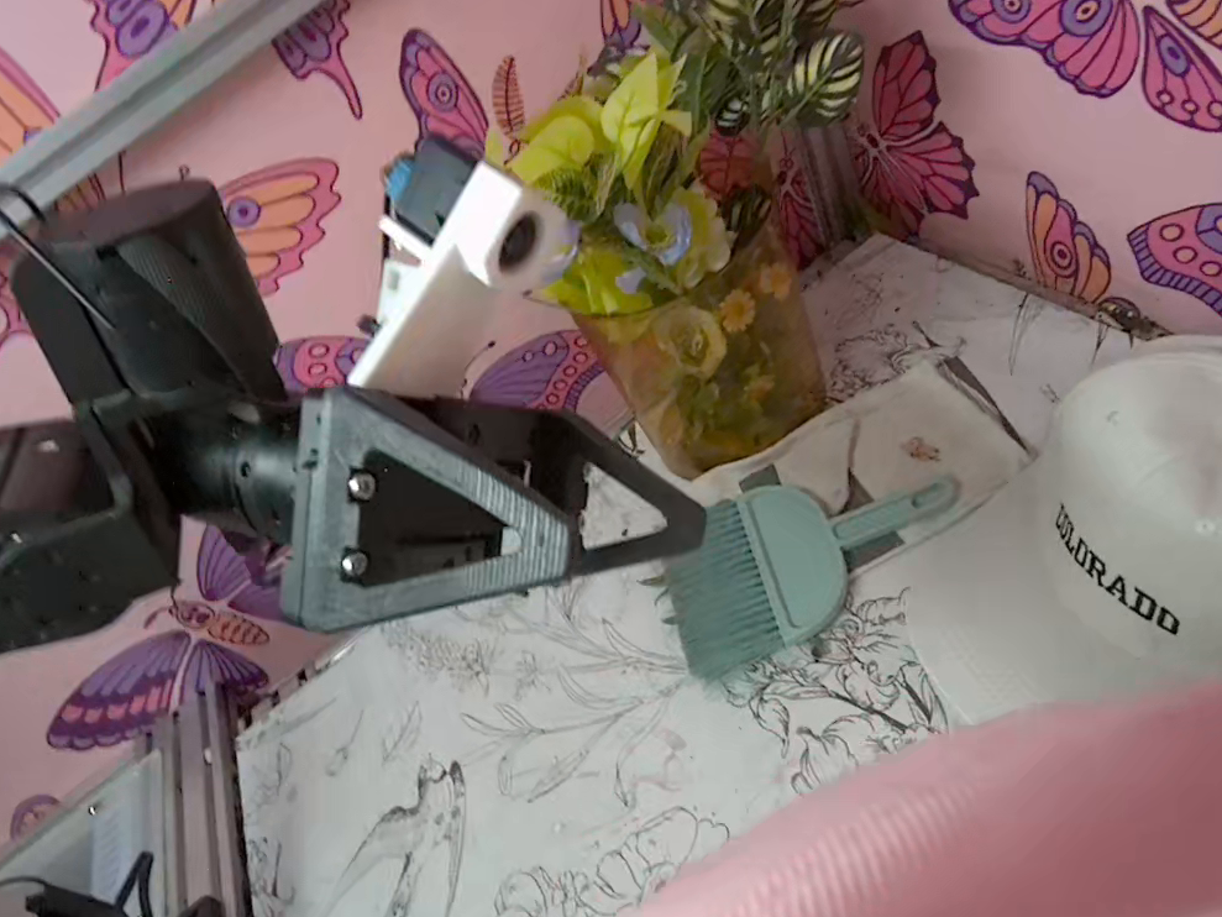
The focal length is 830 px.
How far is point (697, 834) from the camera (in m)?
0.478
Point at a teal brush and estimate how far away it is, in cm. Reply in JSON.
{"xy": [758, 585], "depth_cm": 54.6}
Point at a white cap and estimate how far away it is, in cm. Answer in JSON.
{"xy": [1218, 533], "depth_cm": 33.4}
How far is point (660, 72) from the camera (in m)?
0.465
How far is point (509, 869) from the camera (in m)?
0.521
